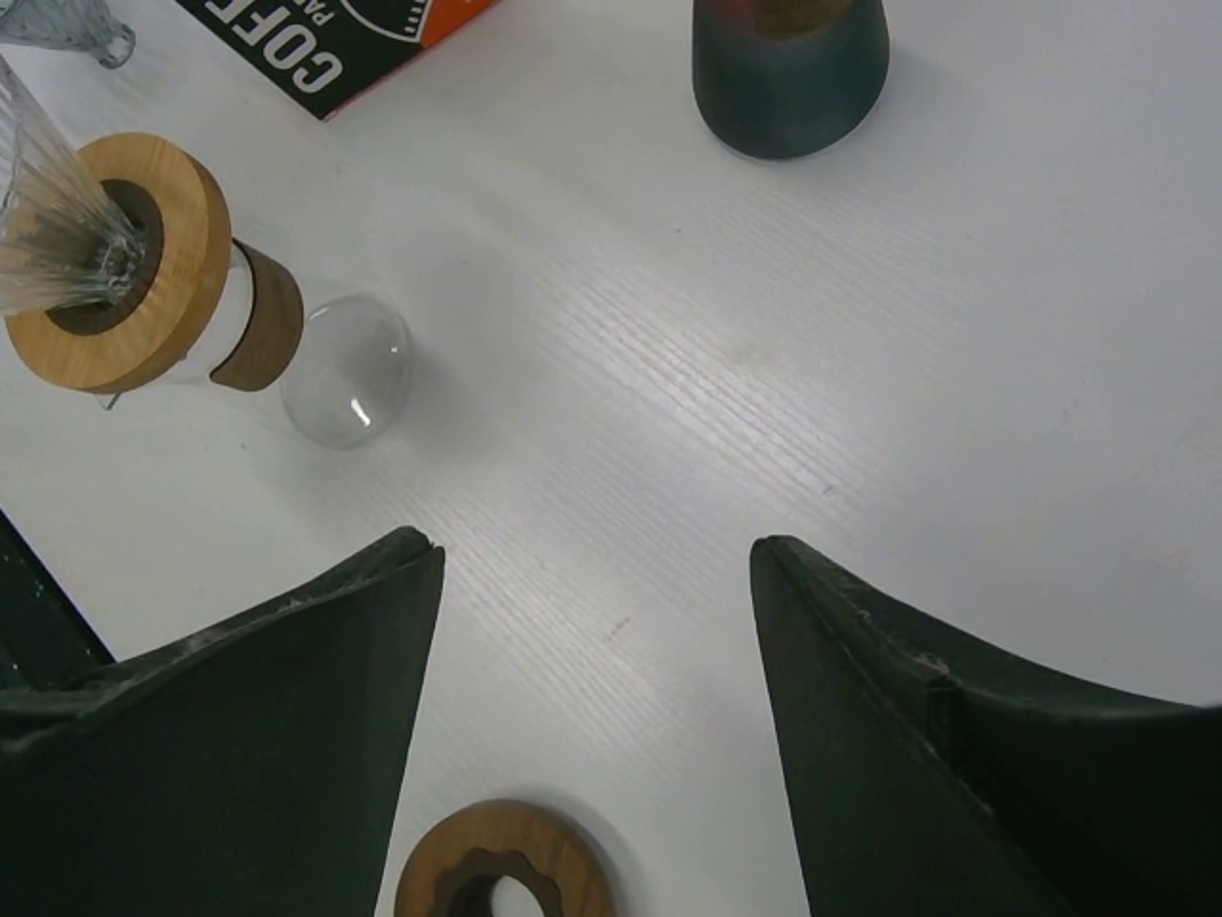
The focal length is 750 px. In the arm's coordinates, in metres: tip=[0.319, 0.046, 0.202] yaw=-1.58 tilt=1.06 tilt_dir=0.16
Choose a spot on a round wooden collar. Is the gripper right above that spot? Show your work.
Round wooden collar: at (489, 841)
Where the gripper would land: (726, 563)
Gap right in the picture ≈ -0.100 m
Gap up in the picture ≈ -0.119 m
Picture right, in the arm's axes = (cos(yaw), sin(yaw)) = (cos(-1.58), sin(-1.58)) = (-0.009, -1.000)
Picture up, in the arm's axes = (-sin(yaw), cos(yaw)) = (1.000, -0.009)
Move = gap right × picture right + gap up × picture up = -0.100 × (-0.009, -1.000) + (-0.119) × (1.000, -0.009) = (-0.118, 0.101) m
New position = tip + move = (0.319, 0.046) + (-0.118, 0.101) = (0.201, 0.147) m
Length of the move = √((-0.118)² + 0.101²) = 0.155 m
Lined up (within 0.02 m)? 0.155 ≥ 0.02, so no
